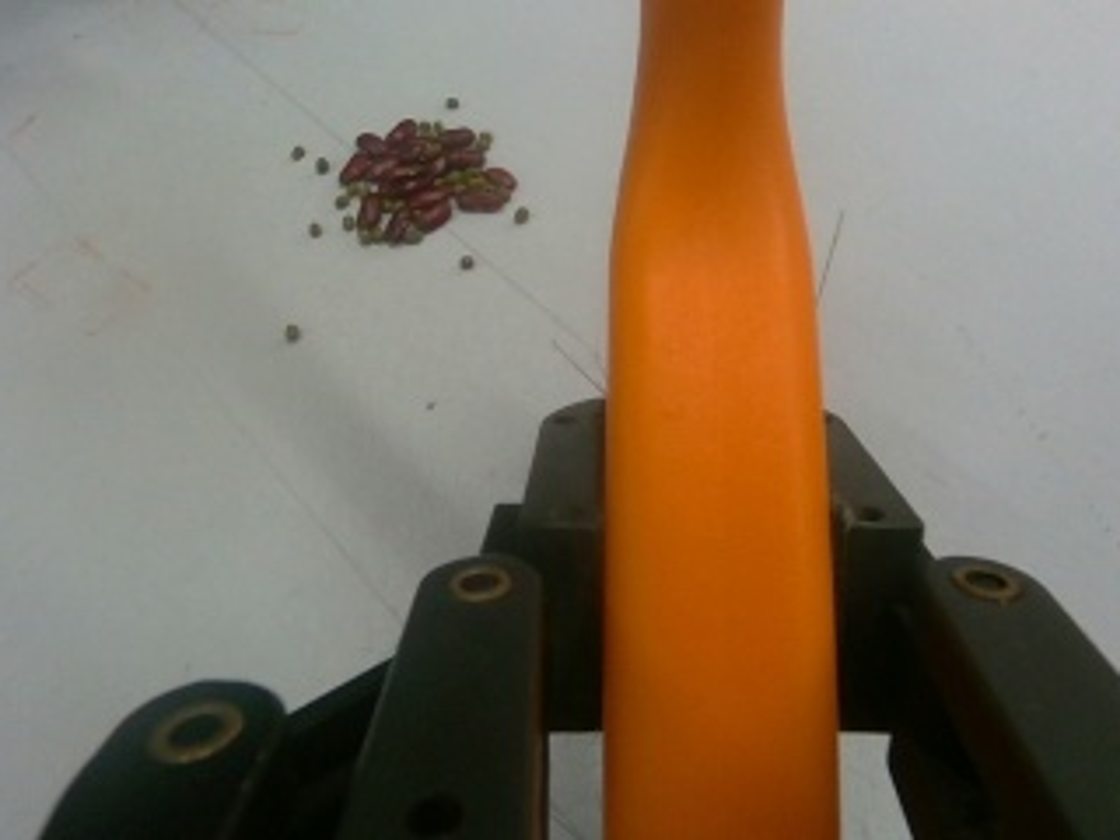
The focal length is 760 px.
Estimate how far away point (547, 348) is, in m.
0.235
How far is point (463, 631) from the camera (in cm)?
6.5
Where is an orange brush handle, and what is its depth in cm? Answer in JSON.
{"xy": [719, 621], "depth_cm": 7.1}
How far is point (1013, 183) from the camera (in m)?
0.268
